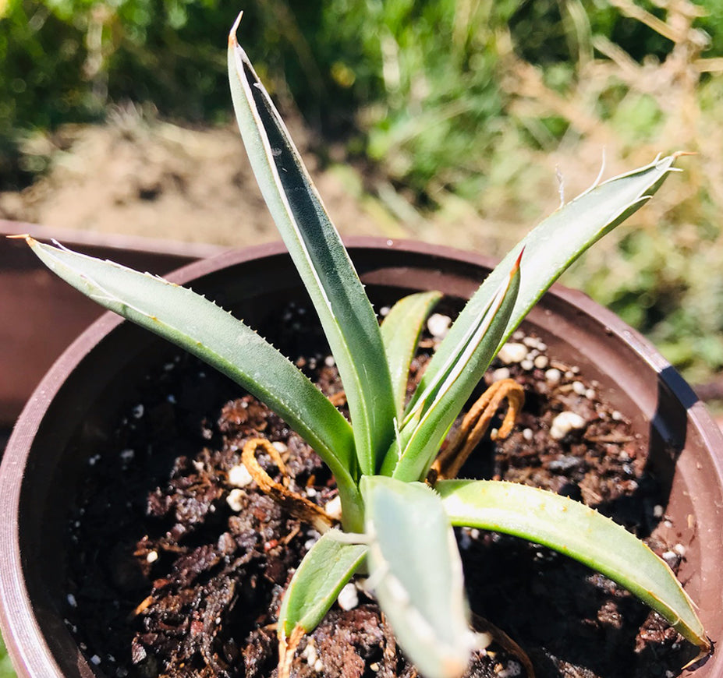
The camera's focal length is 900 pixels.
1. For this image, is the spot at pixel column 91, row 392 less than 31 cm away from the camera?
Yes.
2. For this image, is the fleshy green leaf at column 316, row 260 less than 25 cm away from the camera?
Yes.
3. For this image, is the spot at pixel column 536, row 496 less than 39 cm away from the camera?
Yes.
